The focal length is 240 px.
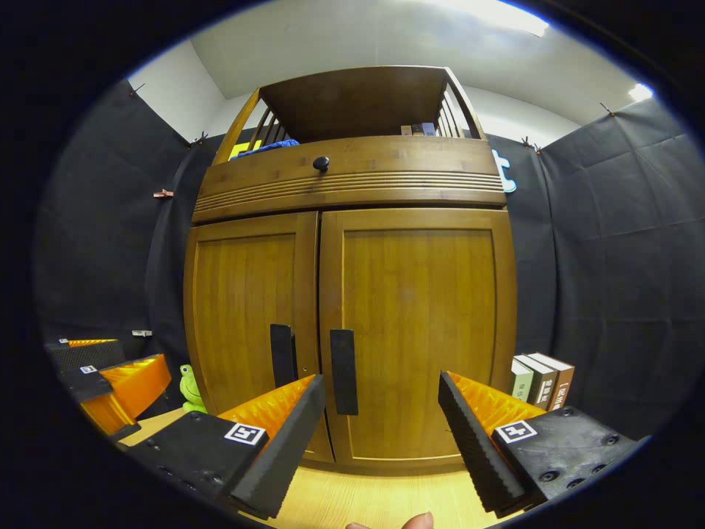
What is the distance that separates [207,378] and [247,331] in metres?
0.17

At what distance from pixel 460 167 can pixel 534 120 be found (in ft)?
7.29

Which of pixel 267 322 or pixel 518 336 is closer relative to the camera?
pixel 267 322

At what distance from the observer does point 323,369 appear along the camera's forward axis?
30.3 cm

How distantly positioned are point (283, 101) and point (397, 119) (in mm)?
432

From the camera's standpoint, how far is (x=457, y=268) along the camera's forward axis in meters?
0.29

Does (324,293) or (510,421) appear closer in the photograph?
(510,421)

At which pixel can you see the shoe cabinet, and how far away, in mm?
[349,220], 328 mm

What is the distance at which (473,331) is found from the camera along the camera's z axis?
27.1 cm

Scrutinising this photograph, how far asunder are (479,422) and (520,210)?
112.9 centimetres

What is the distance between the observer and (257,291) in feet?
1.13

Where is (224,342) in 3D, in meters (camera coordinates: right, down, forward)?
(-0.225, 0.149, 0.342)

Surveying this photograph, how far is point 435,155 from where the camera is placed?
0.33m

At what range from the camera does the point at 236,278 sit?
0.35 meters

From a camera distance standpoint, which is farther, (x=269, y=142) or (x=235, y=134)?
(x=269, y=142)

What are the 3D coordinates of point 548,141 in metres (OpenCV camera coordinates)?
(1.518, -1.163, 1.132)

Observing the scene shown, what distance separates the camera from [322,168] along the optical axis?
34.4 centimetres

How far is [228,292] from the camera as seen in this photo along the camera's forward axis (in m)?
0.35
